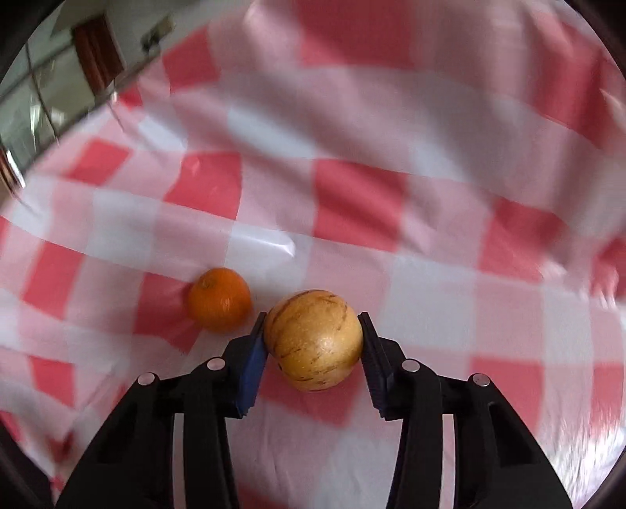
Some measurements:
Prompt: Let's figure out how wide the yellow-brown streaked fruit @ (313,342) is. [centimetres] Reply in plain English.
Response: The real width of the yellow-brown streaked fruit @ (313,342) is roughly 4.1 centimetres.

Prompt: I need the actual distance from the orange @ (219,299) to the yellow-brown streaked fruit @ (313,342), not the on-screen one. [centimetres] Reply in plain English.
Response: The Euclidean distance from the orange @ (219,299) to the yellow-brown streaked fruit @ (313,342) measures 7.3 centimetres.

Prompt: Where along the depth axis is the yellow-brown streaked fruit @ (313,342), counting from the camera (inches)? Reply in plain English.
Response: The camera is separated from the yellow-brown streaked fruit @ (313,342) by 3.6 inches.

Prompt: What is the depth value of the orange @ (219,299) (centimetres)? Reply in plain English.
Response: The orange @ (219,299) has a depth from the camera of 13.7 centimetres.

